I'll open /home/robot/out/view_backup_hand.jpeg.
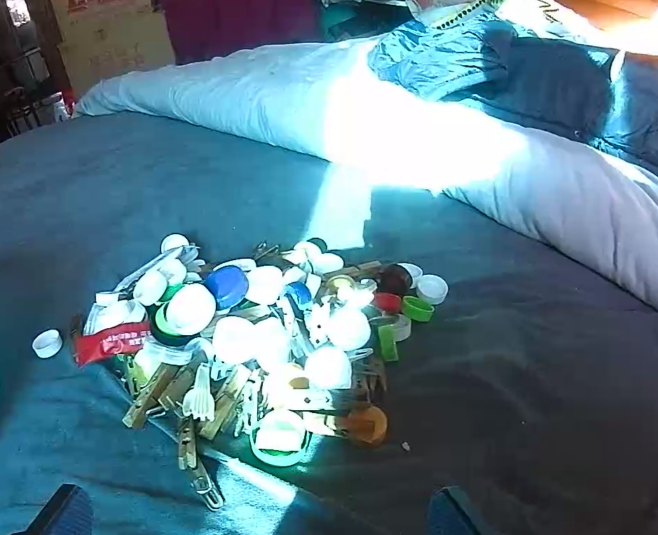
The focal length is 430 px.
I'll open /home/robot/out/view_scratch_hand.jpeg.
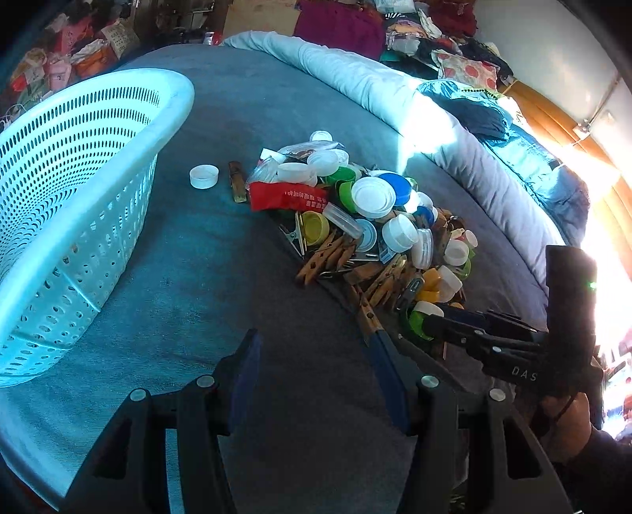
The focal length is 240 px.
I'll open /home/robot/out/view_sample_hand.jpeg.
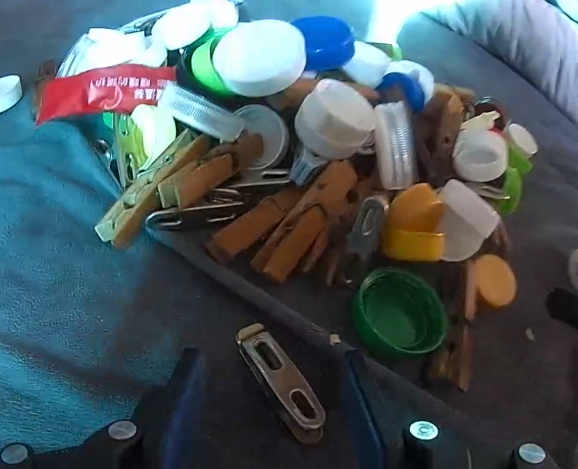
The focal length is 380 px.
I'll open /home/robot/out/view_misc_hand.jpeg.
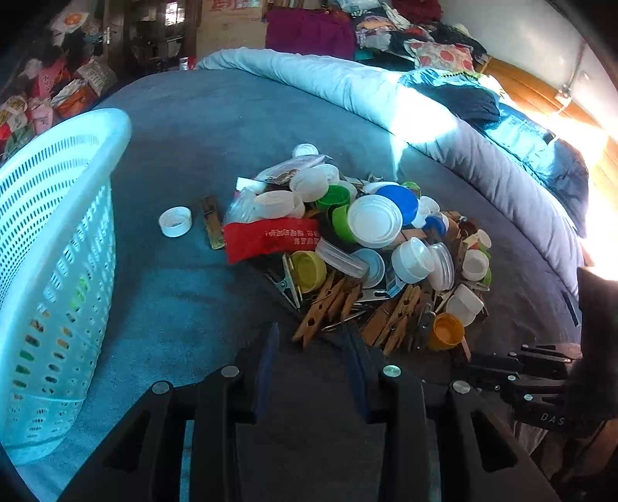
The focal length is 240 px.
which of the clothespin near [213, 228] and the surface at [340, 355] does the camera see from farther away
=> the clothespin near [213, 228]
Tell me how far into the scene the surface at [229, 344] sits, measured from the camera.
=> roughly 0.138 meters
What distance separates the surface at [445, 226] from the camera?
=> roughly 0.207 meters
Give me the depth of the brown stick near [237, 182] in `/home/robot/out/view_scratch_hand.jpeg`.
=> roughly 0.214 meters
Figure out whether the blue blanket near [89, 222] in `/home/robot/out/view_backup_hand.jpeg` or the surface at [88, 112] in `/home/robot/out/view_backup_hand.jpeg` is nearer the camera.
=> the blue blanket near [89, 222] in `/home/robot/out/view_backup_hand.jpeg`
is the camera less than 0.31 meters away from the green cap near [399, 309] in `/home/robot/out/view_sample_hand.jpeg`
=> yep
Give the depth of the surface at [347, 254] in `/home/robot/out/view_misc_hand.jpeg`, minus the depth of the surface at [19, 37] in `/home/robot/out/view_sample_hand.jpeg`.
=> -0.067 meters
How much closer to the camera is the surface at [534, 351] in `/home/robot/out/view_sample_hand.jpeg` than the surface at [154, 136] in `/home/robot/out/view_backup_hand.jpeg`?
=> 0.668 meters
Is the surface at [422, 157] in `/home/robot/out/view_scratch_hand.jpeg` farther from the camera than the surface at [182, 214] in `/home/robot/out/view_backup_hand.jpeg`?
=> nope
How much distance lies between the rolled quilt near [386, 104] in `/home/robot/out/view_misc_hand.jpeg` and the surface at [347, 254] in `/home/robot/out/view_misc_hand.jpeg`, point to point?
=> roughly 0.446 meters
